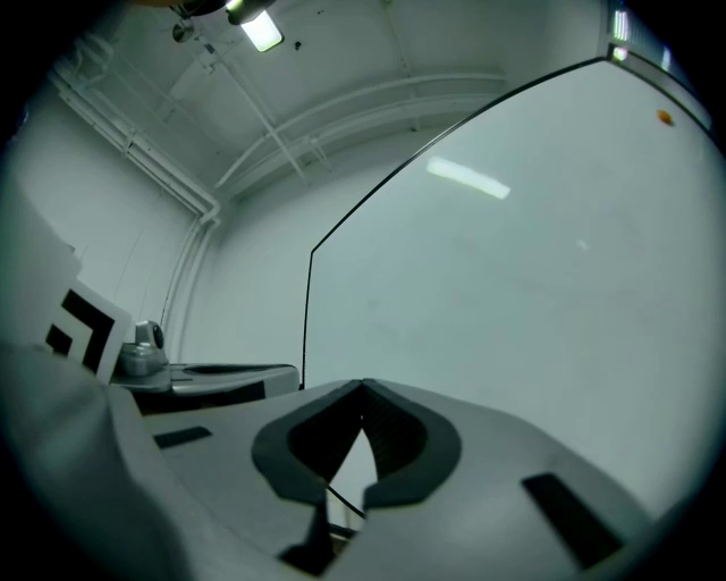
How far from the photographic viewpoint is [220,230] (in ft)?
6.08

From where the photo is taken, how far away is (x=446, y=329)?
236 millimetres

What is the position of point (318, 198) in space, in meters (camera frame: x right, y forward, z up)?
(-0.425, 1.436, 0.864)

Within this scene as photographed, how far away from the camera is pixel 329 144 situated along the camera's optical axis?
5.378 ft

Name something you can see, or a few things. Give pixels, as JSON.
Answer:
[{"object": "orange magnet", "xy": [664, 117]}]

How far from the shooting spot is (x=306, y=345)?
23.23 inches

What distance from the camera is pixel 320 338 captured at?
52.0cm

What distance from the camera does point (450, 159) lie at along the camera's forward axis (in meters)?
0.28

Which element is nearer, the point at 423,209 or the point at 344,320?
the point at 423,209

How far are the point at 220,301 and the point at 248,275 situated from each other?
0.47m

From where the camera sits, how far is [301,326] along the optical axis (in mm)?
1035

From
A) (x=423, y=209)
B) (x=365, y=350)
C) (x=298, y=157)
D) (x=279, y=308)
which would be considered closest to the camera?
(x=423, y=209)

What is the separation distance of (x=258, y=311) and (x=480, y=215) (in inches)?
55.98

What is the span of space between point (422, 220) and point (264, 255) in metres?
1.48

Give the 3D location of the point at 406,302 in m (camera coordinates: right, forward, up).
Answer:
(0.077, 0.303, -0.020)

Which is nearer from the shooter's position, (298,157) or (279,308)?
(279,308)

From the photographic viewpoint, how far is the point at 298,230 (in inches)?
53.02

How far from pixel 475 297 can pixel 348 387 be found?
0.21m
